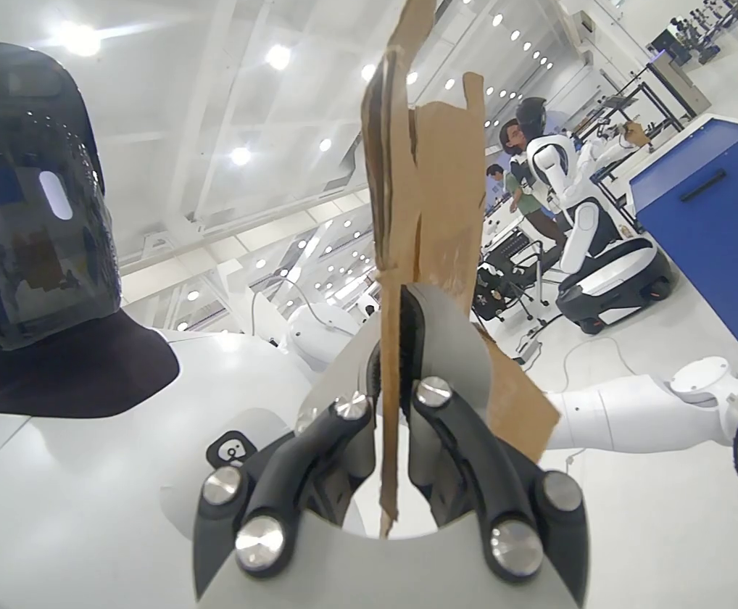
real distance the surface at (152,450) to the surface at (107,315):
133 mm
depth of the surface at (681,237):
1078 mm
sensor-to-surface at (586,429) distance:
444 mm
